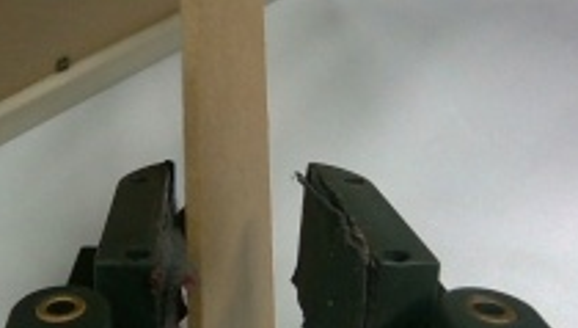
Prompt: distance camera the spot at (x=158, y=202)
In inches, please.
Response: Looks like 4 inches.

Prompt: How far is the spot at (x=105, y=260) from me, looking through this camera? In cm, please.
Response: Estimated at 7 centimetres.

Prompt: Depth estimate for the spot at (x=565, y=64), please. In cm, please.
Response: Estimated at 25 centimetres.

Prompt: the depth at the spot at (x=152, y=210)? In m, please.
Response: It's 0.09 metres away.

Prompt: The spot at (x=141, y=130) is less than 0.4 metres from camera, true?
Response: yes

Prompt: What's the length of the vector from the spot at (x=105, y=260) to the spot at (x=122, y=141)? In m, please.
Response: Just about 0.14 metres.

